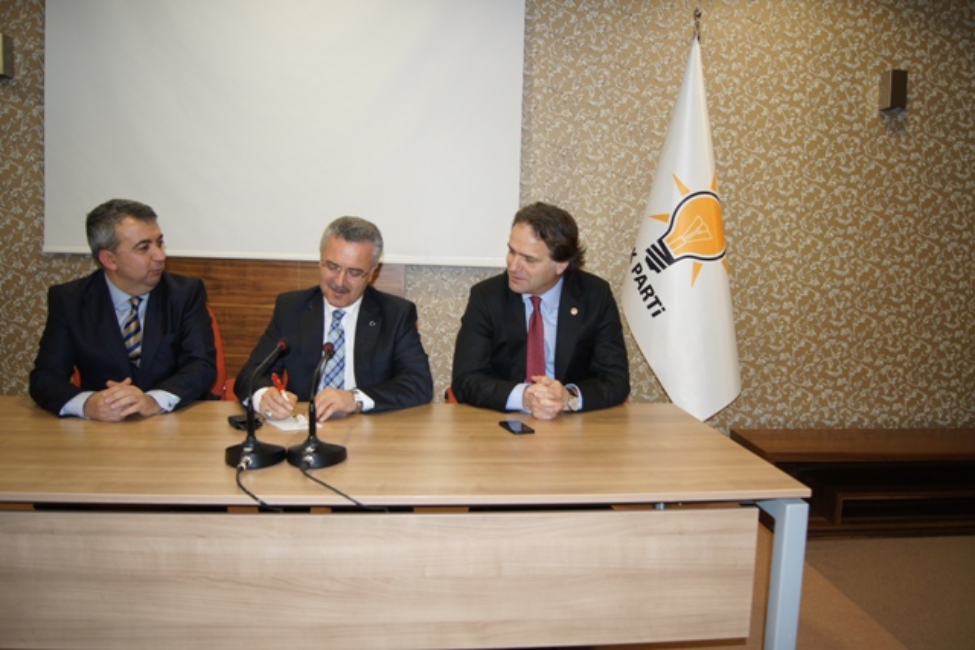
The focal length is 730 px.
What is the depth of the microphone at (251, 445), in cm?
157.9
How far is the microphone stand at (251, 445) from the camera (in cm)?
157.9
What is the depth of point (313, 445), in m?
1.526
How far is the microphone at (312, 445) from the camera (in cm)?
158.9
